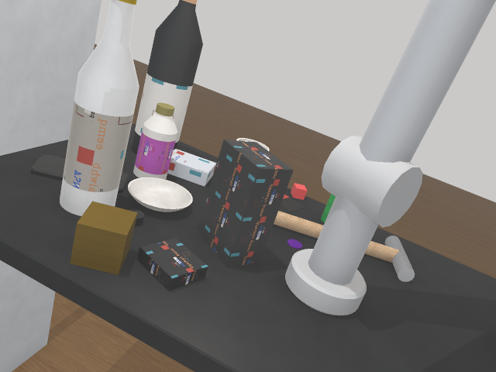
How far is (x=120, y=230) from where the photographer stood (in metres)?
0.492

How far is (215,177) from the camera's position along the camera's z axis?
61.2cm

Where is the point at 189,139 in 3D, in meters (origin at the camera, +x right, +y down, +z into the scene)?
(-0.479, -0.378, 3.543)

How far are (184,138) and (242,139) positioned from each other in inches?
108.98

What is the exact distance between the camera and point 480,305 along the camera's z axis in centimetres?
71.0

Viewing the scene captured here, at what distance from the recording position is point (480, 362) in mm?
569

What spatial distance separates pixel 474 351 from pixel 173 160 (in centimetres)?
56.3

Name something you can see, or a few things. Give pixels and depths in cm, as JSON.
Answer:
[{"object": "cube", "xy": [298, 191], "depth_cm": 88.1}]

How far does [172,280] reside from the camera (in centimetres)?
50.4

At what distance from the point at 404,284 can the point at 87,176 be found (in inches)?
20.04

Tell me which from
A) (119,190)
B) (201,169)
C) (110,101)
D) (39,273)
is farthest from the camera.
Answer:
(201,169)

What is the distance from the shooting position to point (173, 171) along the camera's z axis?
2.643ft

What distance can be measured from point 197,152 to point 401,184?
54.8cm

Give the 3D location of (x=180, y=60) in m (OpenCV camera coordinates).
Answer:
(-0.119, -0.224, 0.769)

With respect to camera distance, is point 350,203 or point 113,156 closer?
point 350,203

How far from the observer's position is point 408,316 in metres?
0.616

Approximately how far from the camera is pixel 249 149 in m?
0.587
